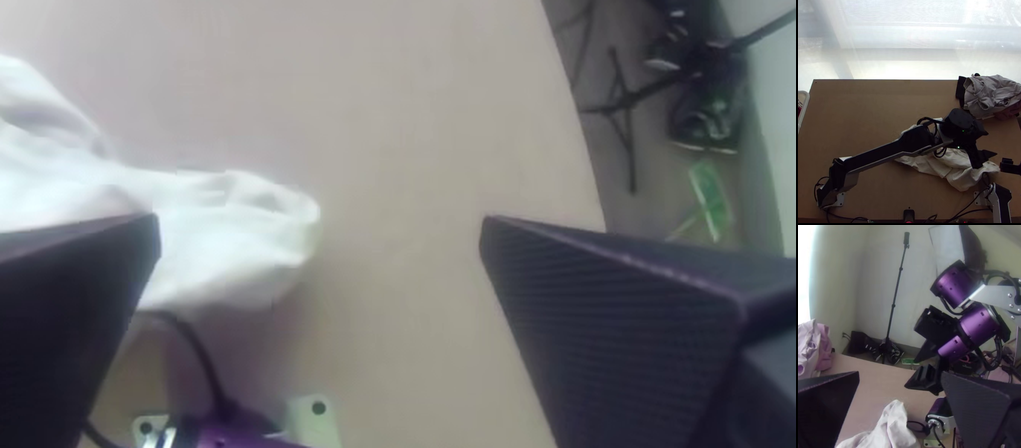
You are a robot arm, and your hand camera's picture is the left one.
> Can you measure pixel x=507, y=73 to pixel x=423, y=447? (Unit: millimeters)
Just about 244 millimeters.
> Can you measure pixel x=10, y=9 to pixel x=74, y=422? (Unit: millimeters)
Just about 311 millimeters.
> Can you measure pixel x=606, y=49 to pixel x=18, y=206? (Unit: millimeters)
Just about 1461 millimeters.
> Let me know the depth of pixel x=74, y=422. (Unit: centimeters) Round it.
It's 7 centimeters away.
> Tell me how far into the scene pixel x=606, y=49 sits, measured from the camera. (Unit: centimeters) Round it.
I'd say 135 centimeters.
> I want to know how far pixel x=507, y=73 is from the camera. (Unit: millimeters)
About 329 millimeters.
